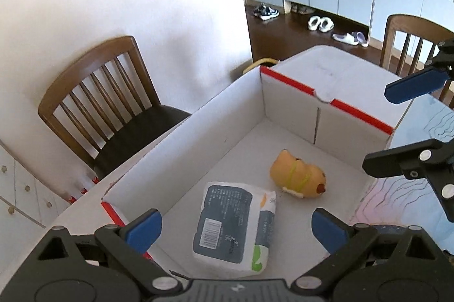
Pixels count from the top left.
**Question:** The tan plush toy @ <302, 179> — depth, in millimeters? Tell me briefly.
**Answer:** In camera coordinates, the tan plush toy @ <302, 179> has a depth of 298 millimeters.

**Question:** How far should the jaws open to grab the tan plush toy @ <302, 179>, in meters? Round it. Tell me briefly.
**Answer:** To grasp the tan plush toy @ <302, 179>, the gripper must open about 0.04 meters.

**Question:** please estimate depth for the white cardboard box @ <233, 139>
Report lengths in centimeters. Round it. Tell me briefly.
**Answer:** Along the camera's viewing axis, the white cardboard box @ <233, 139> is 38 centimeters out.

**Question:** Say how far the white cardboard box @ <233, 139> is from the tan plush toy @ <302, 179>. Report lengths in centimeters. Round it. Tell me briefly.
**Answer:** From the white cardboard box @ <233, 139> to the tan plush toy @ <302, 179> it is 13 centimeters.

